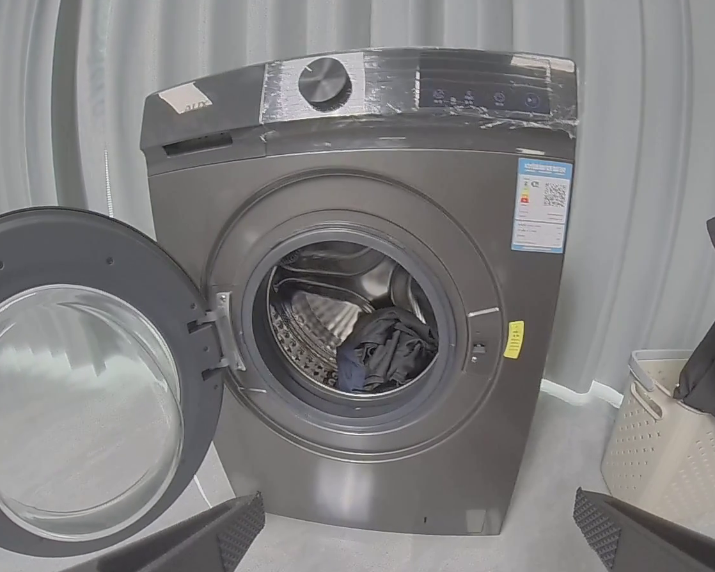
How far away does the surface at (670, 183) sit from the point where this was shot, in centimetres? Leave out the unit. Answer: 71.1
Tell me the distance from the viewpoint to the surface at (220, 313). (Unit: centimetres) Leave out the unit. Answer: 49.8
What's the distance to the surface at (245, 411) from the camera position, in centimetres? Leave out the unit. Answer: 55.3
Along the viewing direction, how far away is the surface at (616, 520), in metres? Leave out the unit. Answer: 0.056
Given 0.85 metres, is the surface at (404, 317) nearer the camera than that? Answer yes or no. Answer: Yes
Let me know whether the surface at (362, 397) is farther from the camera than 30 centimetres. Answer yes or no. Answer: Yes
